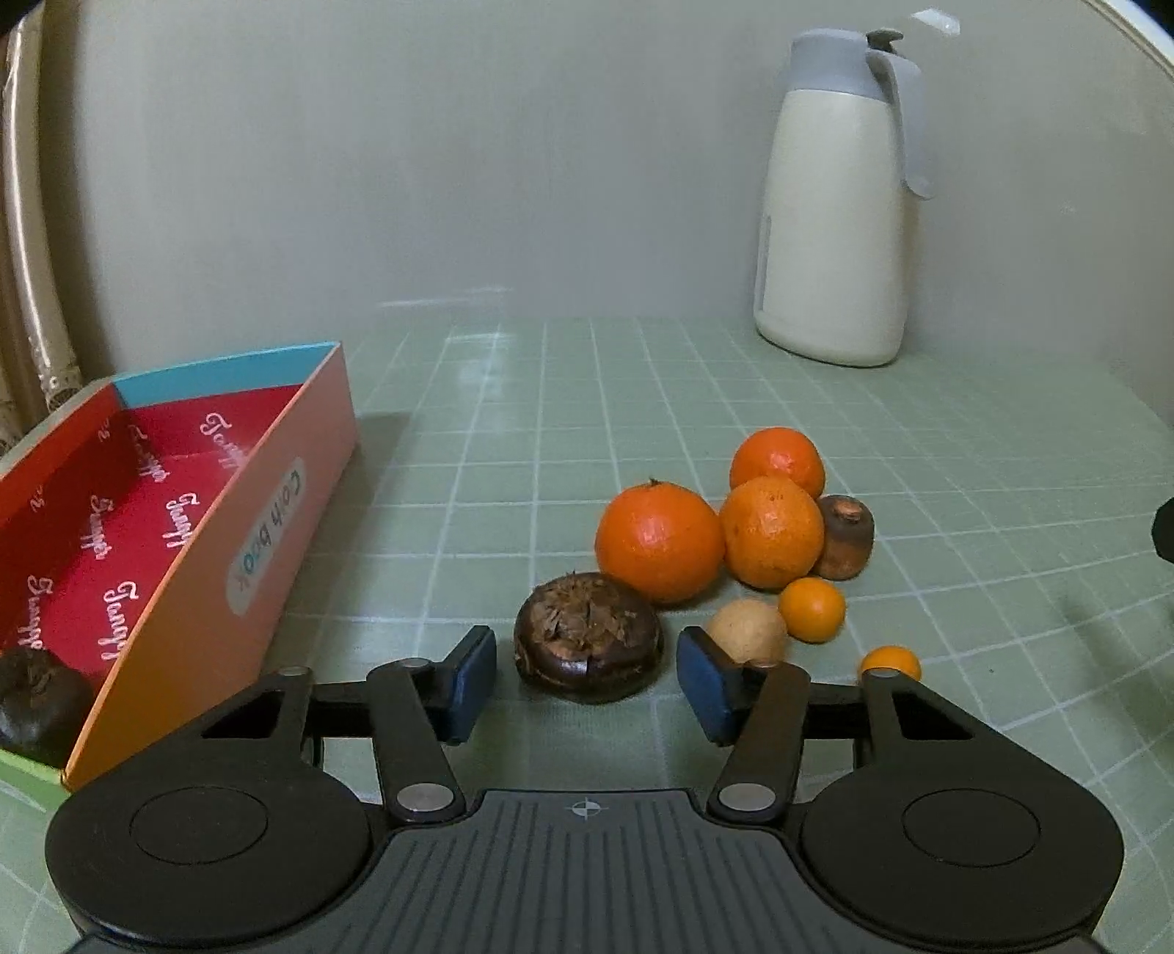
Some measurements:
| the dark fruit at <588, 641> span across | 41 mm. |
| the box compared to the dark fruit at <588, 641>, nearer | The dark fruit. |
